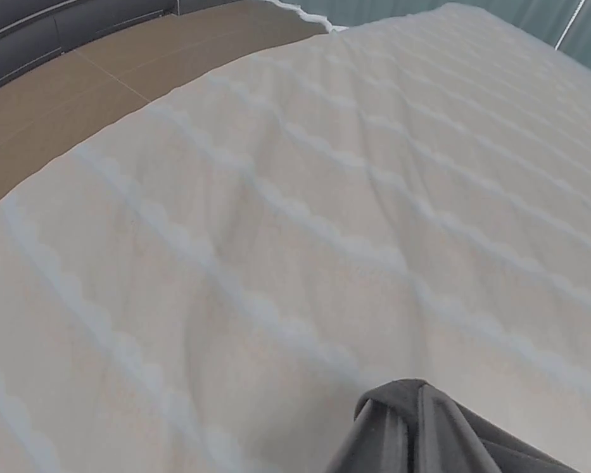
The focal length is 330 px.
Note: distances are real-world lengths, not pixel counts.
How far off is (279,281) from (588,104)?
72.8 cm

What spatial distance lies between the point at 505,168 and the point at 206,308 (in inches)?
12.64

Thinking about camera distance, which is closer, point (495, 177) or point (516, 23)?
point (495, 177)

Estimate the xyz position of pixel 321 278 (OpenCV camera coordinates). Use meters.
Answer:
(0.017, 0.028, 0.220)

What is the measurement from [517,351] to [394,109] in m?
0.287

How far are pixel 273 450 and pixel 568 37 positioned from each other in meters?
1.510

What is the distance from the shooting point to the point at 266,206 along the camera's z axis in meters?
0.256

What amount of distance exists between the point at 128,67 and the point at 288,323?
1.418 meters

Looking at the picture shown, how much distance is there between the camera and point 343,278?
22.0cm

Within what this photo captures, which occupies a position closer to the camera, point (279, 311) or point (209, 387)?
point (209, 387)

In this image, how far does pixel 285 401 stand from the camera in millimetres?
174

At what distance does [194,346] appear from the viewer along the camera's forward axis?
0.608 ft

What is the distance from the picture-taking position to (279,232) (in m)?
0.243

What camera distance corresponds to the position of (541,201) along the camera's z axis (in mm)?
273

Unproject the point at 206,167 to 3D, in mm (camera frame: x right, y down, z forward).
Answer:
(-73, -54, 272)

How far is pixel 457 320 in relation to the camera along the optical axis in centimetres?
19.9

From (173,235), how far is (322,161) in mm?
137

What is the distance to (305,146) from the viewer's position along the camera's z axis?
300 mm

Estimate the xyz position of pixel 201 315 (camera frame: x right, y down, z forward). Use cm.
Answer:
(-5.6, 4.5, 19.6)

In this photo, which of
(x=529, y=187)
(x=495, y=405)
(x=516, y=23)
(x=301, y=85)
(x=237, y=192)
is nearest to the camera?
(x=495, y=405)

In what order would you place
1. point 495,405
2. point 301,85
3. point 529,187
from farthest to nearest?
point 301,85 > point 529,187 > point 495,405

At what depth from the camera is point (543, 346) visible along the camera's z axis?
0.182m

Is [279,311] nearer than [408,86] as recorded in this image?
Yes
